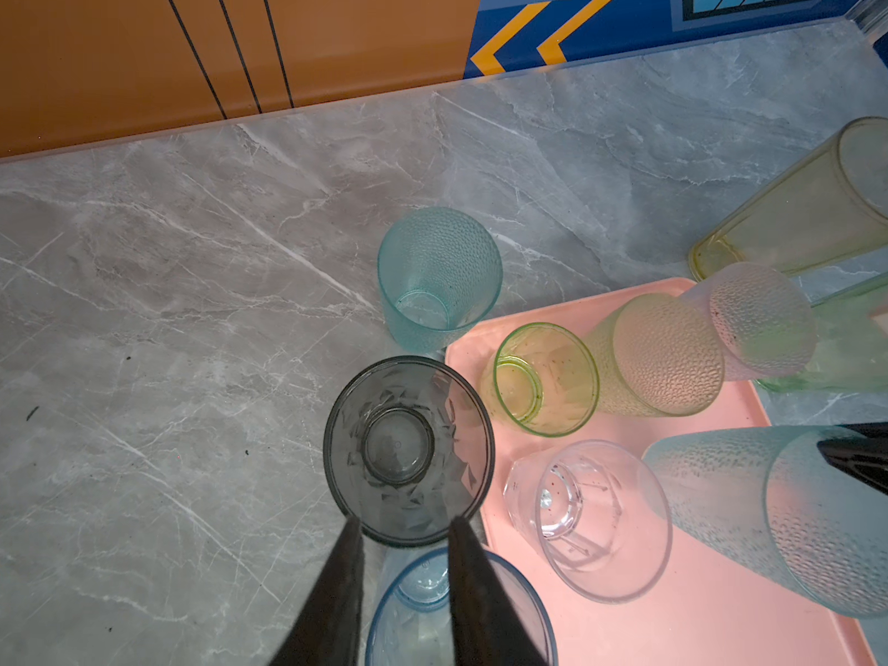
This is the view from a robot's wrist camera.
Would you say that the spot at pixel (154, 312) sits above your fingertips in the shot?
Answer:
Yes.
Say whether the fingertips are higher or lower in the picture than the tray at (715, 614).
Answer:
Higher.
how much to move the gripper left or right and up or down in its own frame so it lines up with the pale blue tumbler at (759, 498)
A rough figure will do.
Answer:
174 mm right, 67 mm down.
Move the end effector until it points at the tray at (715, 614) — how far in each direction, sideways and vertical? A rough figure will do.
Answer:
242 mm right, 235 mm down.
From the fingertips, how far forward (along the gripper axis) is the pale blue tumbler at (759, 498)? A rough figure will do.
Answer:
About 67 mm.
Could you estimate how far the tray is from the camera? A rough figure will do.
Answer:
About 295 mm.
